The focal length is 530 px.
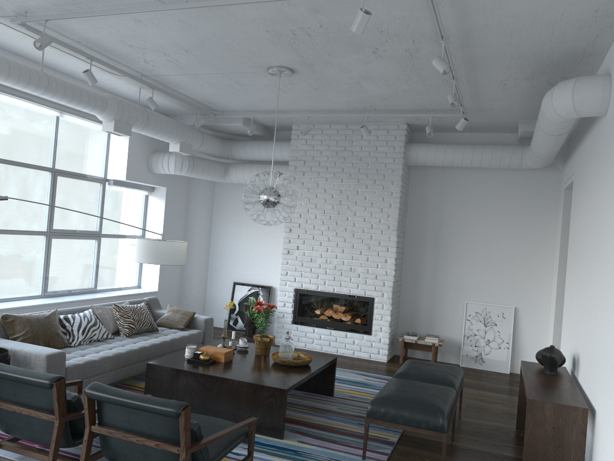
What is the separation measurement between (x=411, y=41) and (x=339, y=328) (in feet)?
13.9

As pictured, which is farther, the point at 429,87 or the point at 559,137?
the point at 429,87

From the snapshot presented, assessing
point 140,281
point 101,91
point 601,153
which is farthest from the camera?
point 140,281

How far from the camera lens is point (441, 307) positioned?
7479 millimetres

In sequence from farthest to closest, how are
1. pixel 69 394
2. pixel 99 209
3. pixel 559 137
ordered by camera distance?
pixel 99 209 → pixel 559 137 → pixel 69 394

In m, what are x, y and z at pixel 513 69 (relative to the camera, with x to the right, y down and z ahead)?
(1.83, -1.43, 4.71)

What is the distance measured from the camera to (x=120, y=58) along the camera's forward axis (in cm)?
533

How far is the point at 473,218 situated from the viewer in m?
7.37

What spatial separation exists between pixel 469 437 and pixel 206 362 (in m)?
2.35

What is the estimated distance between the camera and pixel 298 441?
4128mm

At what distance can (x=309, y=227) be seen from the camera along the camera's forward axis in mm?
7566

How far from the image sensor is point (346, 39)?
4.34 meters

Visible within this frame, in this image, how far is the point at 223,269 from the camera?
28.5 feet

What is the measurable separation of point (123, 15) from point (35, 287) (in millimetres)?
21792

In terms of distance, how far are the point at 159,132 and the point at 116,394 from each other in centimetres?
444

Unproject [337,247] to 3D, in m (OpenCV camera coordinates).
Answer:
(0.43, 0.24, 7.43)

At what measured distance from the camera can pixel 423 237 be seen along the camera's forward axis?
760cm

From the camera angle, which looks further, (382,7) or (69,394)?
(382,7)

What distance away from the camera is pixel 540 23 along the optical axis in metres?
3.73

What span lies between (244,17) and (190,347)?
2864 mm

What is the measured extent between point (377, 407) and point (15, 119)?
2295 centimetres

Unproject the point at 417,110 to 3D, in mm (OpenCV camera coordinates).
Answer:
(1328, -1452, 6420)

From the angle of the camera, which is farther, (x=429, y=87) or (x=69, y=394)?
(x=429, y=87)
